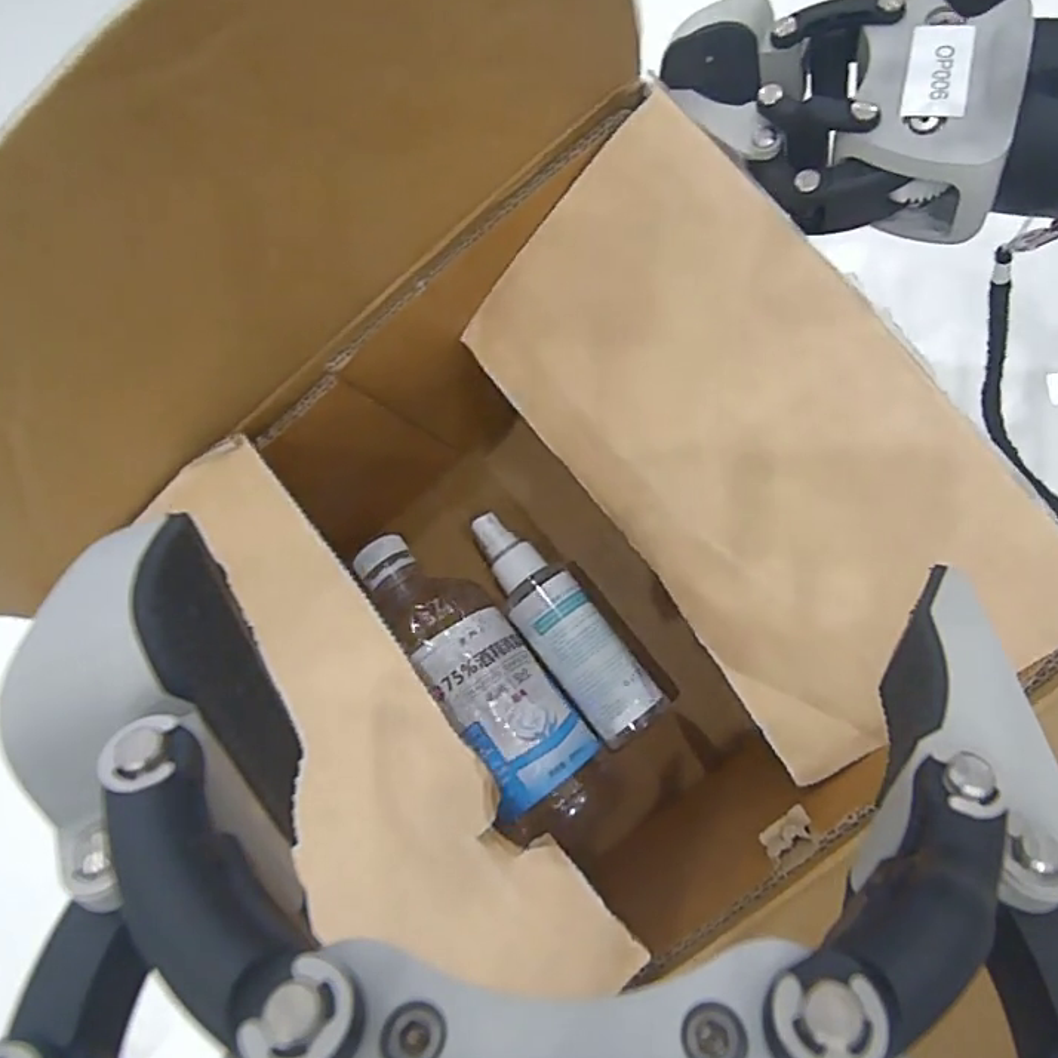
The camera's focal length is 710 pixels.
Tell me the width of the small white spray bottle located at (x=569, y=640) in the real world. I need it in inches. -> 1.6 in.
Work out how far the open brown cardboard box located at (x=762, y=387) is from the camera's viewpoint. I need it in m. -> 0.245 m.
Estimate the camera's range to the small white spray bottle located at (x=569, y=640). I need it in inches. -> 14.3 in.
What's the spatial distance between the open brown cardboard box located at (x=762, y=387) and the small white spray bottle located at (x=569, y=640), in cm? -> 17.0 cm.
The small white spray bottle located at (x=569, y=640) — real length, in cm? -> 13.9 cm.
